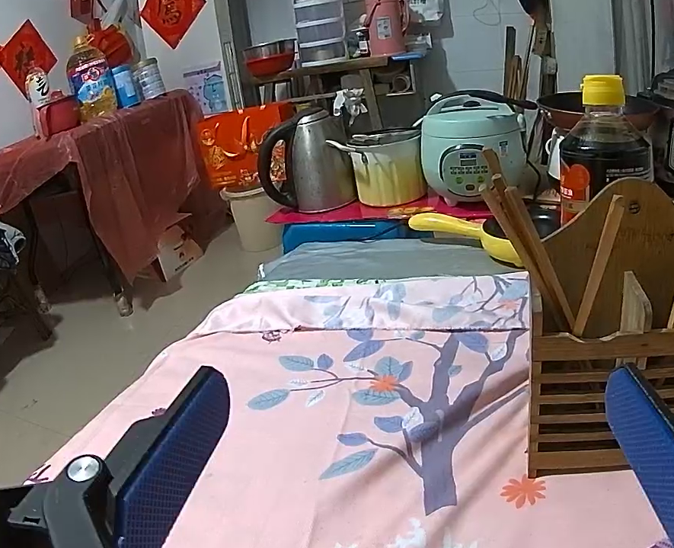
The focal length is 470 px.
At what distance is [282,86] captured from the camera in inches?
86.09

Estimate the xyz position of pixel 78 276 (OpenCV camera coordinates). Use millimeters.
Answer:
(-1428, 37, 2298)

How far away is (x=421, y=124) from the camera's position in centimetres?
93.1

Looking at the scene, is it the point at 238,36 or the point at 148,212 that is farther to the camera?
the point at 238,36

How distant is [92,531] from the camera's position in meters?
0.06

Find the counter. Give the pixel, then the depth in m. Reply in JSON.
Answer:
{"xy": [342, 482], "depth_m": 0.325}

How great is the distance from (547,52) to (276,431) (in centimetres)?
221.6

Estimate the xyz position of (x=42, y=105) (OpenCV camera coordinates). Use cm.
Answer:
(-109.0, -56.0, 136.5)

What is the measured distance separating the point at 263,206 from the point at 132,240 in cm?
59.5

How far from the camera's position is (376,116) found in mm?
1956

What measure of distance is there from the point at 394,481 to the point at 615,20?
226.3 centimetres

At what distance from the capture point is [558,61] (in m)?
1.88

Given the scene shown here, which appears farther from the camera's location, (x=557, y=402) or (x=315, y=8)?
(x=315, y=8)

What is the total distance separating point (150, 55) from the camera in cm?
224.9

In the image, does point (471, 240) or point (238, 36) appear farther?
point (238, 36)

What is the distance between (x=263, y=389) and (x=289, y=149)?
0.69 meters

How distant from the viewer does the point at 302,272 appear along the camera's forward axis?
2.529 ft

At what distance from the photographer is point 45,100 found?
1.40 metres
